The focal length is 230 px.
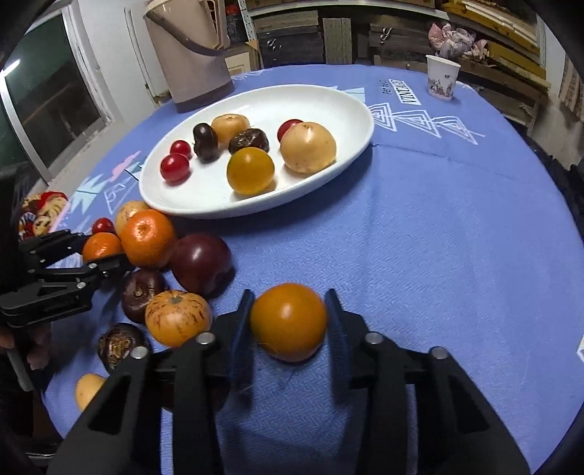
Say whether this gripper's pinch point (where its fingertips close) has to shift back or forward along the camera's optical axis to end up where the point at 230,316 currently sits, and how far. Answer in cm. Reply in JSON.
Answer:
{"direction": "back", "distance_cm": 3.2}

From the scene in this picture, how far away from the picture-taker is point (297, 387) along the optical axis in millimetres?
100

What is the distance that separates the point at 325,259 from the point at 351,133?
13.8 cm

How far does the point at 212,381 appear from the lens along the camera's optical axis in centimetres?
6.4

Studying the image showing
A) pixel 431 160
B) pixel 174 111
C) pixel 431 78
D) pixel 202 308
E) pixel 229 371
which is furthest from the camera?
pixel 174 111

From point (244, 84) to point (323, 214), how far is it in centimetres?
49.4

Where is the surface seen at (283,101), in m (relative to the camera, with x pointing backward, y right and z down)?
(-0.278, -0.008, -0.199)

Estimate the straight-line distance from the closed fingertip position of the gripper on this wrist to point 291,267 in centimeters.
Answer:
2.5

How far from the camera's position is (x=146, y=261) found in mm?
141

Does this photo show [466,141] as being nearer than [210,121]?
Yes

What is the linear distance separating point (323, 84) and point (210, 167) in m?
0.321

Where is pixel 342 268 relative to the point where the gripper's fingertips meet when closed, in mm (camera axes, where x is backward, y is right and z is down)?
(-8, 33, -19)

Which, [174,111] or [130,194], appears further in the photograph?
[174,111]

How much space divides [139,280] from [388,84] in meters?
0.505

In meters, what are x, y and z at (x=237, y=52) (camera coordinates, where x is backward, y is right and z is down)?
(-0.973, -0.308, -1.139)

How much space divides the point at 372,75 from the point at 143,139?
0.542 meters

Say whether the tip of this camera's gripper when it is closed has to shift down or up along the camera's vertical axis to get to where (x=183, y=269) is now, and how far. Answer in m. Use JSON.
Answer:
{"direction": "up", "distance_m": 0.019}

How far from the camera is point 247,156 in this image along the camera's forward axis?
0.157m

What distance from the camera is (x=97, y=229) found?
17.6cm

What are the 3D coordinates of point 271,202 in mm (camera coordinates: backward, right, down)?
(-144, -11, -24)

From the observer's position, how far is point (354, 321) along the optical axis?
91 millimetres

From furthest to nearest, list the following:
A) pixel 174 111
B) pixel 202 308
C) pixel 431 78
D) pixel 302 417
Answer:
pixel 174 111 → pixel 431 78 → pixel 202 308 → pixel 302 417

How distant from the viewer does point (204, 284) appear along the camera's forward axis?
0.126 meters

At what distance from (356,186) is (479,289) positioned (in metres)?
0.127

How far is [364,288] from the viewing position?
0.127 m

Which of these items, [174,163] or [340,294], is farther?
[174,163]

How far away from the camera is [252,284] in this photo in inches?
5.59
